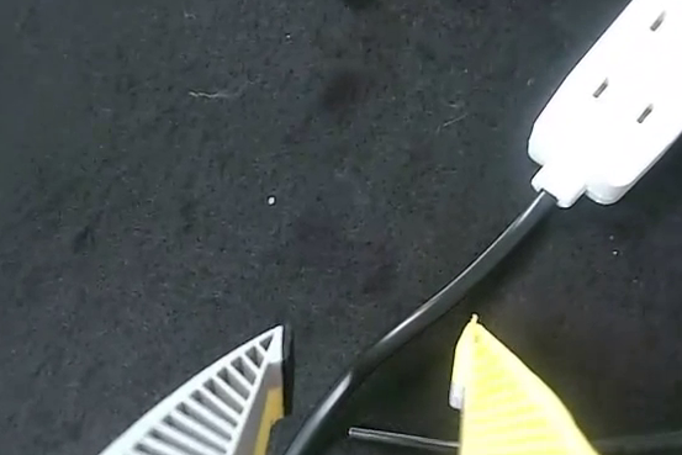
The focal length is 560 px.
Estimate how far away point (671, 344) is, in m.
0.14
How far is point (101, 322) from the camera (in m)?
0.18
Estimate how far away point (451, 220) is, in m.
0.16
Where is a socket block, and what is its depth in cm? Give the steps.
Position in the image: (624, 96)
Edge pixels: (579, 60), (673, 140)
Apparent size = sqrt((673 - 579)**2 + (140 - 60)**2) = 123 px
True size ~ 3.0 cm
Distance = focal length * true size / apparent size = 560 * 3.0 / 123 = 13.7 cm
